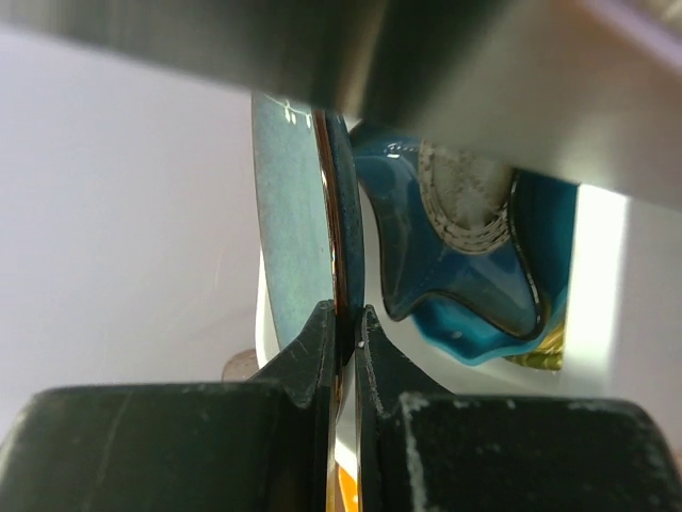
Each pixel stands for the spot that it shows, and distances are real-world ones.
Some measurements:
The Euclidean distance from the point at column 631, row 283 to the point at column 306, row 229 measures 110 millimeters.
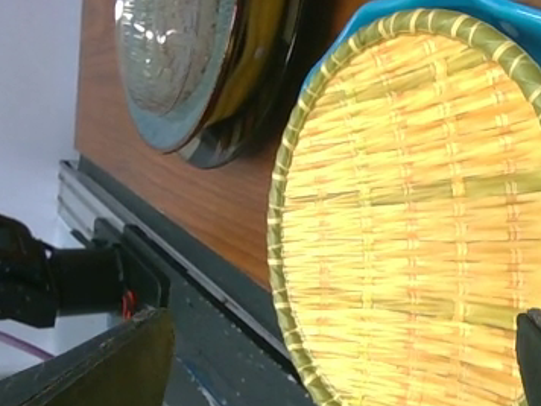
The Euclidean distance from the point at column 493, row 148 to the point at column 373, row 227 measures 74 millimeters.
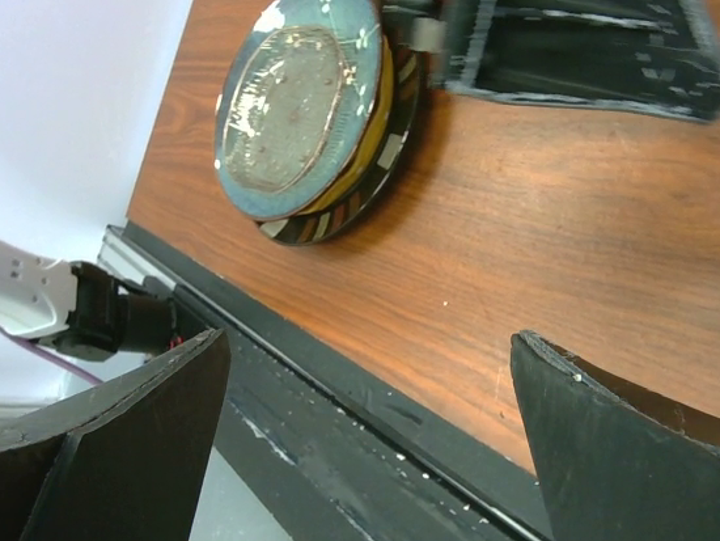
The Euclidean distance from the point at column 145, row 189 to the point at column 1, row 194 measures 182 millimeters.
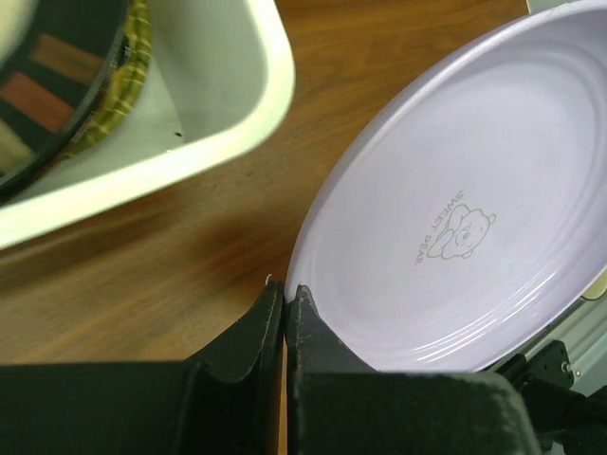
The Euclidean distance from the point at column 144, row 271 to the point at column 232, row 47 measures 187 millimeters.
